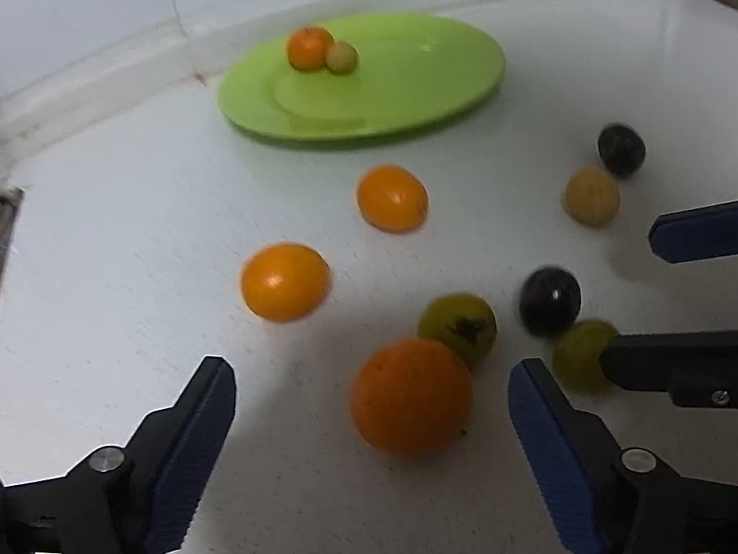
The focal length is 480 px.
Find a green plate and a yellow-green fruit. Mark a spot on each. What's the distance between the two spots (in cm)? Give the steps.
Green plate: at (422, 70), depth ≈ 35.6 cm
Yellow-green fruit: at (461, 322), depth ≈ 16.5 cm
Offset in the image plane ≈ 16.0 cm
Depth offset = 35.6 - 16.5 = 19.1 cm
Straight-line distance = sqrt(offset in the image plane^2 + depth offset^2) = sqrt(16.0^2 + 19.1^2) = 24.9 cm
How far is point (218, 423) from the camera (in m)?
0.099
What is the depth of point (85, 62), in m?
0.373
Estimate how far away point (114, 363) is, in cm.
19.8
